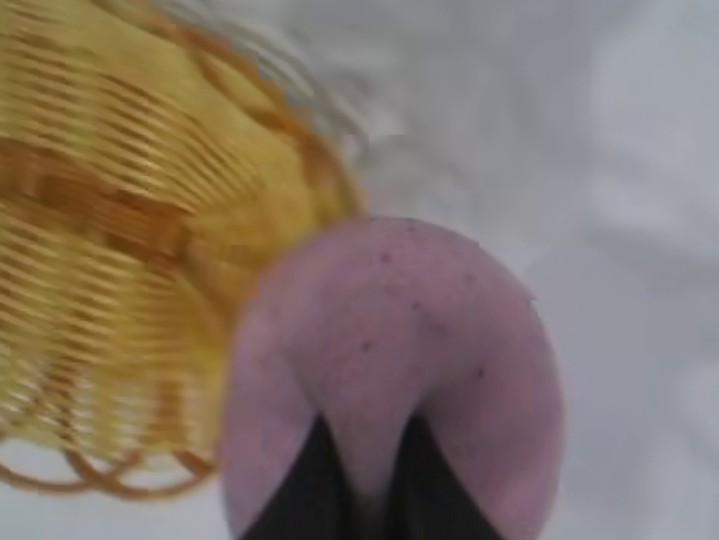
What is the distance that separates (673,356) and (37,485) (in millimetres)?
197

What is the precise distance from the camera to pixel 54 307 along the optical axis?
0.762 ft

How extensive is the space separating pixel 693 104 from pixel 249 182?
0.401 ft

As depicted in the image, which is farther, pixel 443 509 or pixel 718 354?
pixel 718 354

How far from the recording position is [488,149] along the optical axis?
9.78 inches

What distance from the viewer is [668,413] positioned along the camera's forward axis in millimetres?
255

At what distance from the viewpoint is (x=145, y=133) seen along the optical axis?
0.748 feet

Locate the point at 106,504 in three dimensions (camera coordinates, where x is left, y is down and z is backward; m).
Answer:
(0.079, 0.073, -0.281)

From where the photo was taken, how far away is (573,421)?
25.8 cm

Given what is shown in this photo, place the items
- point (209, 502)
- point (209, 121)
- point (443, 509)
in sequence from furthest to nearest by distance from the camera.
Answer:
point (209, 502) → point (209, 121) → point (443, 509)

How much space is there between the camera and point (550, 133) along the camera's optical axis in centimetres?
24.6

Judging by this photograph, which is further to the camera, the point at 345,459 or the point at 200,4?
the point at 200,4

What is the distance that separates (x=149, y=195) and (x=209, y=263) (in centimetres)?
2.4

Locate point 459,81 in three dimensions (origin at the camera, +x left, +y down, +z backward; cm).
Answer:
(-2.8, -5.3, -24.6)

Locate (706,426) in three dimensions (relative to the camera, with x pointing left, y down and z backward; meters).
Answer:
(-0.099, 0.045, -0.254)

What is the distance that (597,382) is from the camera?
0.256 metres

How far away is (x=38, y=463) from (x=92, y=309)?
0.076m

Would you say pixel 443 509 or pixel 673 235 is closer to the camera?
pixel 443 509

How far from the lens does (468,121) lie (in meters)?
0.248

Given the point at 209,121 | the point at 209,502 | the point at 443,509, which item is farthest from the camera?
the point at 209,502

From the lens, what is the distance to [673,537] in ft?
0.853

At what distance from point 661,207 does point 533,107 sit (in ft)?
0.148

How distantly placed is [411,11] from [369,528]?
0.578ft
